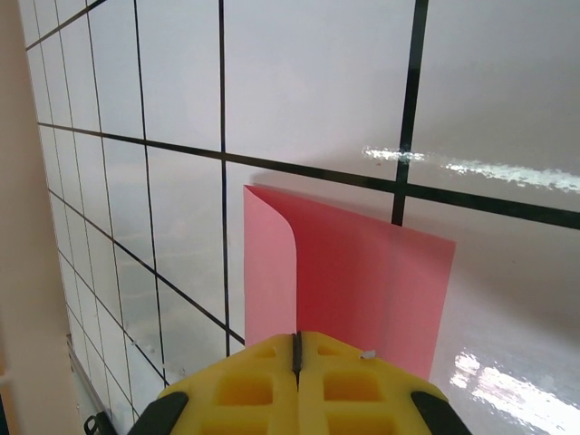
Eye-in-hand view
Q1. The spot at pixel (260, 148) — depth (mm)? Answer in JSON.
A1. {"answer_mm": 158}

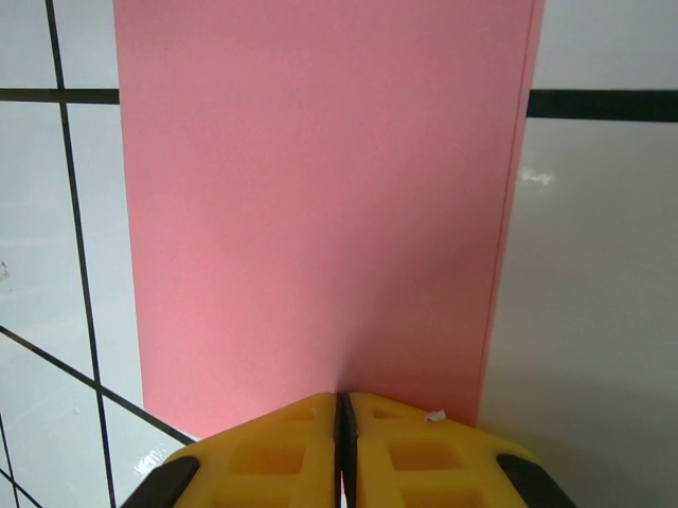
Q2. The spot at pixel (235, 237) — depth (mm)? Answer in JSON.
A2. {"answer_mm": 99}

